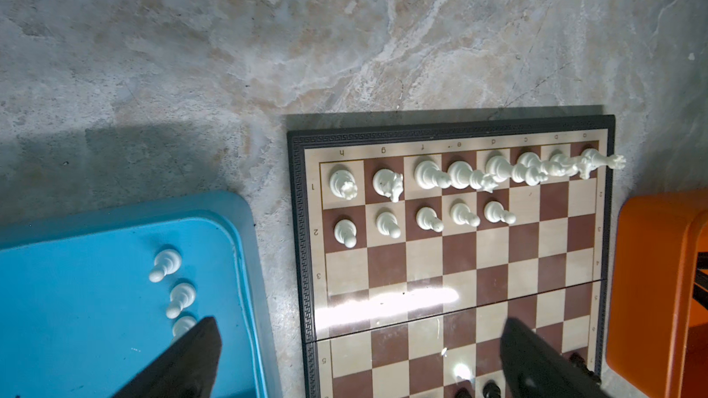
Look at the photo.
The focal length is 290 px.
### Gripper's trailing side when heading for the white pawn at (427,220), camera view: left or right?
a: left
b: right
a: left

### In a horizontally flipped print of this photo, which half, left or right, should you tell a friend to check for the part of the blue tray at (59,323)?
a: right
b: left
a: right

